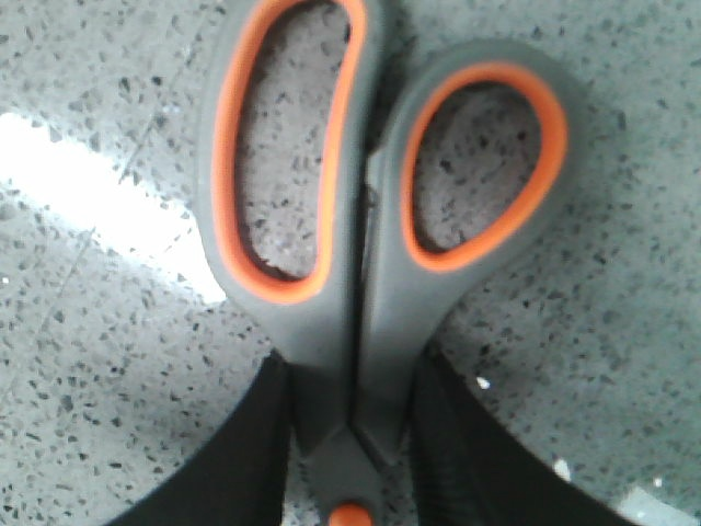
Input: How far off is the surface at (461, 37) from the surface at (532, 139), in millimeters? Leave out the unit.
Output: 26
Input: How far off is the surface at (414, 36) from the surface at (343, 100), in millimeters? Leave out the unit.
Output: 22
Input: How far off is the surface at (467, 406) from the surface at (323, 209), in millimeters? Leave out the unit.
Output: 48
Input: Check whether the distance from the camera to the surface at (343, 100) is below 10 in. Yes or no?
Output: yes
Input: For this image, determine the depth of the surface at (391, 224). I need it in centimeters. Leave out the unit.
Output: 10.7
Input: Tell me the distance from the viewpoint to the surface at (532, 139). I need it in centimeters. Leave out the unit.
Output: 11.5
